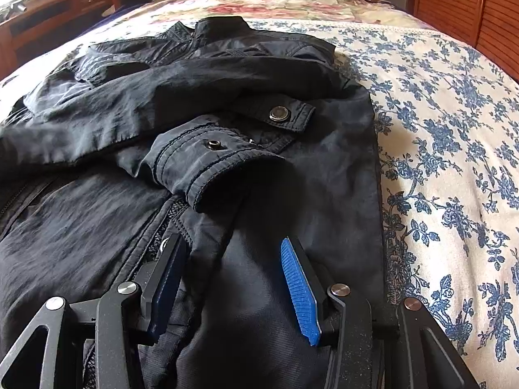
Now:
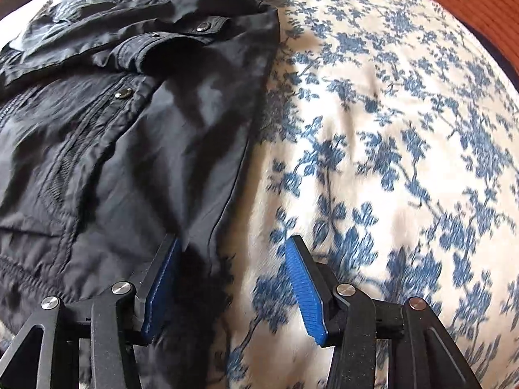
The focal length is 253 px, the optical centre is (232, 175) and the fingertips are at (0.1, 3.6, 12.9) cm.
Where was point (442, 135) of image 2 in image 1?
out of view
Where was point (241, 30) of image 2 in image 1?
[330, 126]
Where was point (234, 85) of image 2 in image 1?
[344, 226]
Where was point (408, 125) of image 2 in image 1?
[516, 257]
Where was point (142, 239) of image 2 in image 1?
out of view
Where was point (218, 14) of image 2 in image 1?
[295, 97]
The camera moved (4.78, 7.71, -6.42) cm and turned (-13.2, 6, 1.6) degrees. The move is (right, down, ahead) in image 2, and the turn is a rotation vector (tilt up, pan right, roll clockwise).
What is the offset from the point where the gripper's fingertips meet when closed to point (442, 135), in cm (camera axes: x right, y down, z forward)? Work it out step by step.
Same point in image 1: out of view, so can't triangulate
Depth by eye ≈ 17.5 cm
Right of the camera ≈ 19.8 cm
Down from the camera ≈ -3.9 cm
From the fingertips = (right, down, depth) − fingertips = (19.8, -3.9, 17.5) − (0.1, 3.6, 12.9) = (19.7, -7.5, 4.6) cm
Is that point where the fingertips would close? no
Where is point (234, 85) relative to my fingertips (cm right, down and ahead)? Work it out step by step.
Same point in image 1: (344, 226)
Lens distortion: too large to triangulate
Depth by eye ≈ 19.9 cm
Right of the camera ≈ 0.1 cm
Down from the camera ≈ -7.5 cm
From the fingertips = (right, down, depth) − fingertips = (0.1, -7.5, 19.9) − (0.1, 3.6, 12.9) = (0.0, -11.1, 7.0) cm
Is that point where the fingertips would close? no
